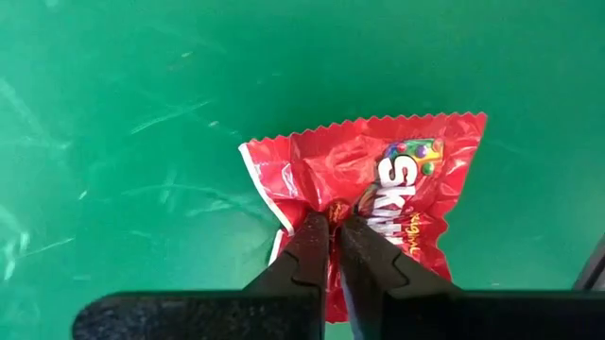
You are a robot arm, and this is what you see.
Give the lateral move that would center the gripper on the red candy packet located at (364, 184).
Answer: Right 0.8 centimetres
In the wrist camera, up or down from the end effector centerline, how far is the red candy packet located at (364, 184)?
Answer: Up 2.1 centimetres
